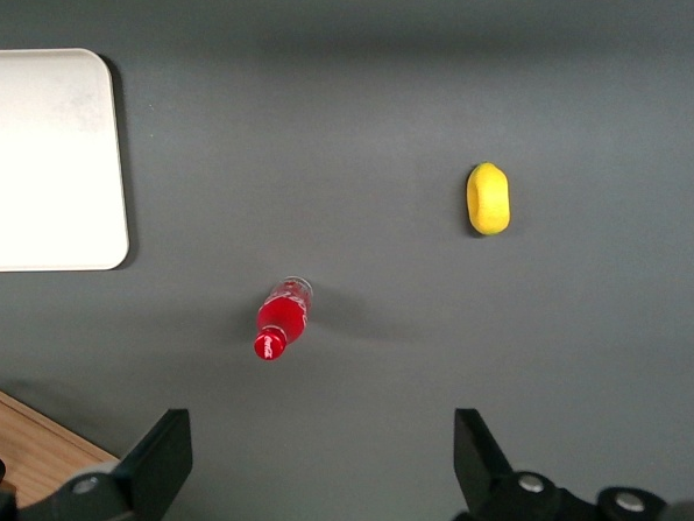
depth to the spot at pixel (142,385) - 615 mm
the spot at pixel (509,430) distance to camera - 625 mm
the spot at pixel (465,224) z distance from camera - 575 mm
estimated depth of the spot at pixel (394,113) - 552 mm
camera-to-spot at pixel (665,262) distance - 583 mm
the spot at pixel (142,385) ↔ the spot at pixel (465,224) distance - 487 mm
